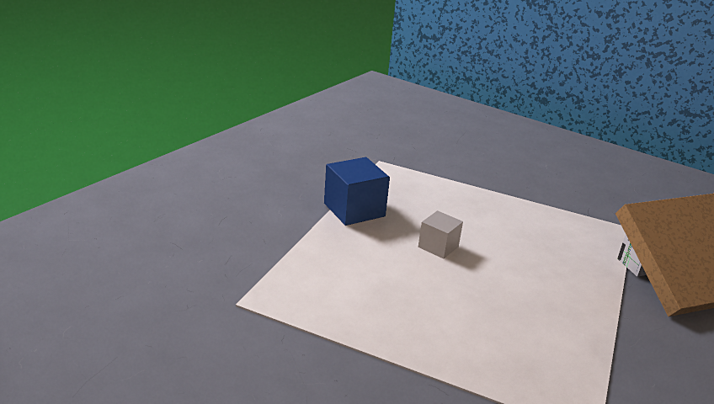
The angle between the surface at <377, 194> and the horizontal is 90 deg.
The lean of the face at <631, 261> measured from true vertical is 0 deg.
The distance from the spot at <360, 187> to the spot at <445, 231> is 10.7 centimetres.
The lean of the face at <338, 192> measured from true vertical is 0 deg.
